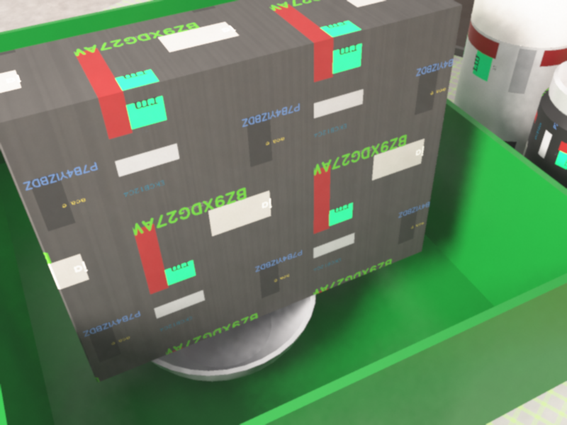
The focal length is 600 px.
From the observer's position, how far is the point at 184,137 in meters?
0.263

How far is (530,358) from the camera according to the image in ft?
1.060

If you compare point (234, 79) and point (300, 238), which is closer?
point (234, 79)

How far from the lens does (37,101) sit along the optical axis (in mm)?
233

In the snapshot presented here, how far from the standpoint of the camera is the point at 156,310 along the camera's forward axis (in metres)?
0.318

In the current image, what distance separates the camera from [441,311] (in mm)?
416

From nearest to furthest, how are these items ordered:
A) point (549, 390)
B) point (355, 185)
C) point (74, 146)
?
point (74, 146), point (355, 185), point (549, 390)

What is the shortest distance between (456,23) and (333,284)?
0.168 meters

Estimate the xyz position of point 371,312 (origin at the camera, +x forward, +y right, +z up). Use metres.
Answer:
(0.417, 0.061, -0.069)

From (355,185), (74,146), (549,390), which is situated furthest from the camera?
(549,390)

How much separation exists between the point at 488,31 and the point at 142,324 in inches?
11.32

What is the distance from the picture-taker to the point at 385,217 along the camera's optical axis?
0.360 metres

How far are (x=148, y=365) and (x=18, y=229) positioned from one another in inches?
7.05

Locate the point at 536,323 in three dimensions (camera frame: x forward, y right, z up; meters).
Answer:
(0.296, 0.124, -0.054)

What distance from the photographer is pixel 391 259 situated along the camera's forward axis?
389 mm

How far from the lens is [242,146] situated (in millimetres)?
280

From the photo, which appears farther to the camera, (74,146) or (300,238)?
(300,238)

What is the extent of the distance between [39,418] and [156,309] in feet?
0.268

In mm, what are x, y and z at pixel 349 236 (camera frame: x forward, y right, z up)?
(355, 39, -14)

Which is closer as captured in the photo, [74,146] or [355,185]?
[74,146]

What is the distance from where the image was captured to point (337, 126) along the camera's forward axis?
300 mm

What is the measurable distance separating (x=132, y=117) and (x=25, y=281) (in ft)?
0.824

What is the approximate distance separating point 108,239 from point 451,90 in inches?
18.15
